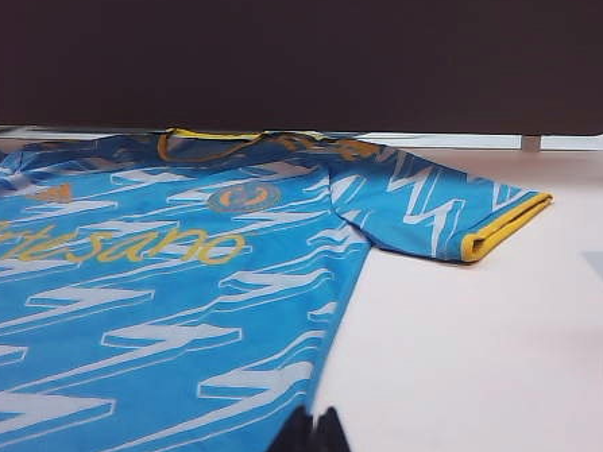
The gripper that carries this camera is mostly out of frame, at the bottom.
### How far across, left or right, is the jersey seen at 145,300 from the jaws in centimetres?
left 17.3 cm

### After going 50 cm forward, am I still short of the jersey seen at 145,300? Return a boolean.
false

